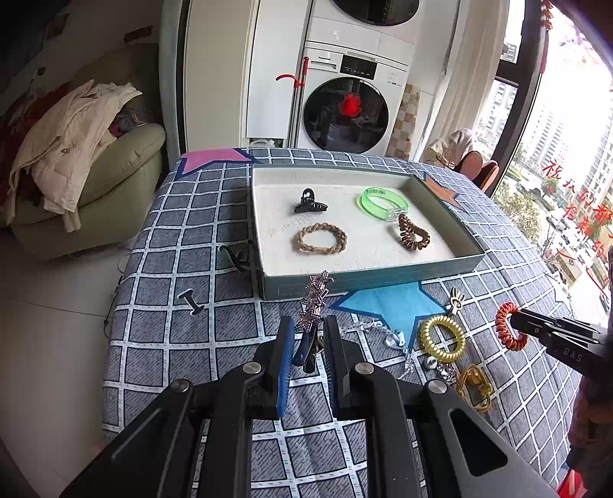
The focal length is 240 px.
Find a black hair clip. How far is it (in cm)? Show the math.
Location: (307, 204)
Opposite edges: (309, 188), (311, 212)
Size in the image = √((311 - 309)² + (212 - 188)²) = 24 px
Physical size ≈ 3.2 cm
Depth = focal length · physical size / size in the image = 240 · 3.2 / 24 = 32.0 cm
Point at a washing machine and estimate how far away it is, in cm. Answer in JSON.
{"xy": [354, 90], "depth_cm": 103.0}
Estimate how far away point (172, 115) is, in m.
0.77
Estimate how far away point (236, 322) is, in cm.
19.5
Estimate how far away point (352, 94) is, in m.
1.05
